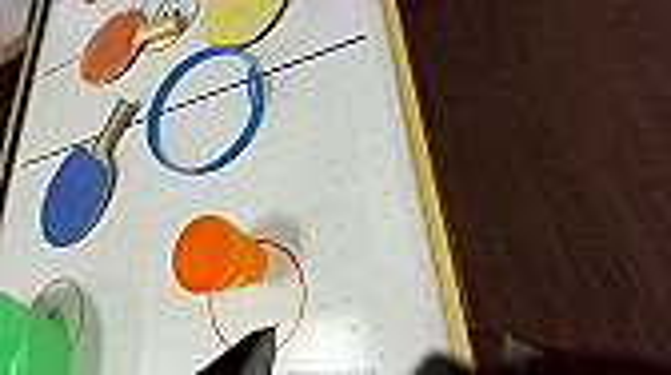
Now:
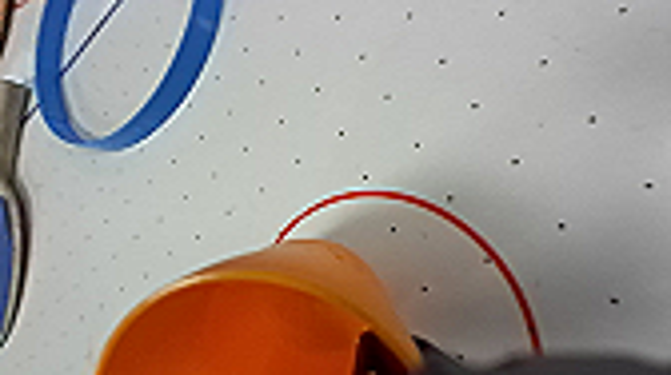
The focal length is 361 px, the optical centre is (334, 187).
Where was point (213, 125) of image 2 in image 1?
[231, 187]
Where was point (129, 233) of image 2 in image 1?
[174, 217]
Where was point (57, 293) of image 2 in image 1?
[122, 230]
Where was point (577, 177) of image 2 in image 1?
[335, 265]
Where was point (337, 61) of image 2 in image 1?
[287, 189]
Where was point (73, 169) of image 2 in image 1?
[153, 170]
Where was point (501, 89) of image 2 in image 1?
[329, 228]
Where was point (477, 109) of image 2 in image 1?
[320, 231]
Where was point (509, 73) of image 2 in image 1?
[333, 224]
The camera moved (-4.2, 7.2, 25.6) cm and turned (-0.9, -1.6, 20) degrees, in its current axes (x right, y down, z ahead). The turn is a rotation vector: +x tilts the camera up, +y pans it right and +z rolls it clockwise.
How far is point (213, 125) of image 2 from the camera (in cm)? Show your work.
In image 1: (231, 187)
Lens distortion: small
Without the rotation = (231, 187) rotated by (0.9, 1.6, -20) degrees = (247, 215)
Parallax in y = 215 − 125 = 90 px
Pixels from centre = 215 − 187 = 28 px
Depth = (focal length × move down − pixels from centre × move ahead) ÷ parallax = (361 × 7.2 − 28 × 25.6) ÷ 90 = (2599.2 − 716.8) ÷ 90 = 1882.4 ÷ 90 = 20.9 cm
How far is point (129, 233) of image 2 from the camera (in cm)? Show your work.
In image 1: (174, 217)
Lens distortion: small
Without the rotation = (174, 217) rotated by (0.9, 1.6, -20) degrees = (205, 262)
Parallax in x = 205 − 129 = 76 px
Pixels from centre = 205 − 334 = -129 px
Depth = (focal length × move right − pixels from centre × move ahead) ÷ parallax = (361 × (-4.2) − (-129) × 25.6) ÷ 76 = (-1516.2 − (-3302.4)) ÷ 76 = 1786.2 ÷ 76 = 23.5 cm
